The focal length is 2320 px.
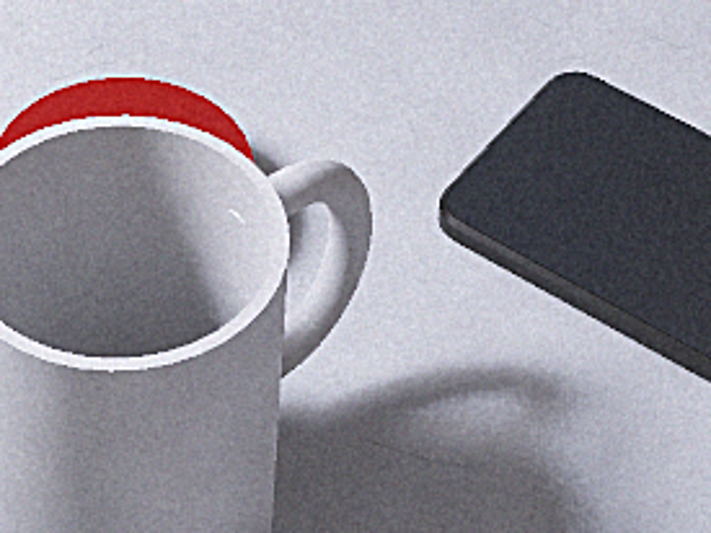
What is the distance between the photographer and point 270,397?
1.632ft

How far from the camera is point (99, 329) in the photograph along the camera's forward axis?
1.799 ft

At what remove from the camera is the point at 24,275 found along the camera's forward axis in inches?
20.48

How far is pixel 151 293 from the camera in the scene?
21.24 inches

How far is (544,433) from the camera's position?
0.574 m
